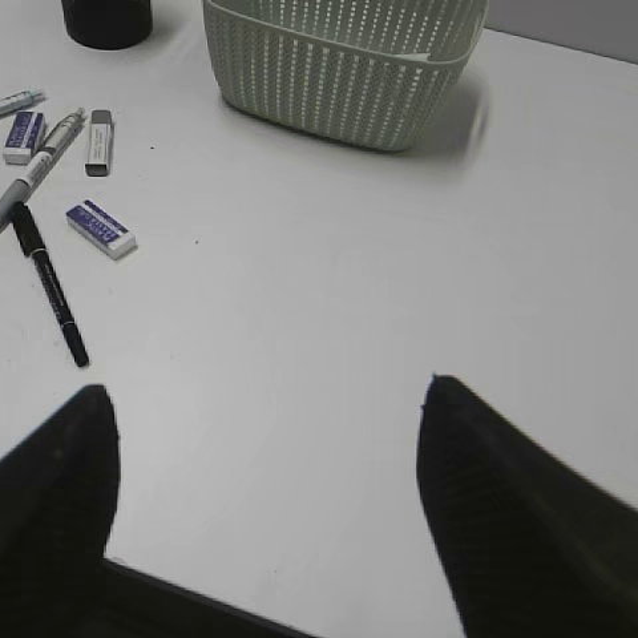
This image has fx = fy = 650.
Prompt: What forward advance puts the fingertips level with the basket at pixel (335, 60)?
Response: 14.8 in

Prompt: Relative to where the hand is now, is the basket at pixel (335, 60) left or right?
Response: Right

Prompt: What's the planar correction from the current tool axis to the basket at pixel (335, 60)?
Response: Right by 2.0 in, then up by 1.3 in

